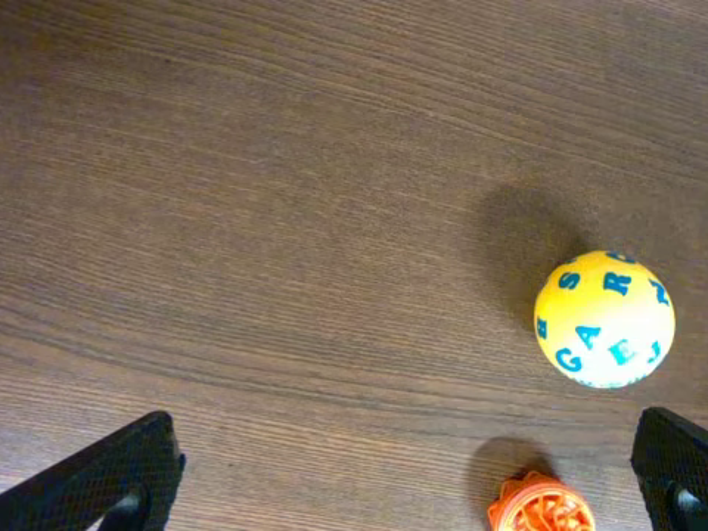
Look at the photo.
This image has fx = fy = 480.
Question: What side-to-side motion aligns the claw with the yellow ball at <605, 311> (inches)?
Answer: 3.4 in right

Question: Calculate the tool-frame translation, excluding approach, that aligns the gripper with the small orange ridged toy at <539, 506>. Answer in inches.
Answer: 2.6 in right, 5.6 in down

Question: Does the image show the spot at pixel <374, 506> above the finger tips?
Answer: no

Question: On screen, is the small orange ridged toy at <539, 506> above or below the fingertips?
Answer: below

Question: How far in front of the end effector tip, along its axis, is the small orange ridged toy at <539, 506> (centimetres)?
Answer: 9.2 cm

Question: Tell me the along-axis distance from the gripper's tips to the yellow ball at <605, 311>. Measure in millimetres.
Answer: 110 mm

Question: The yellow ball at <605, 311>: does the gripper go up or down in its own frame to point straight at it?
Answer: down

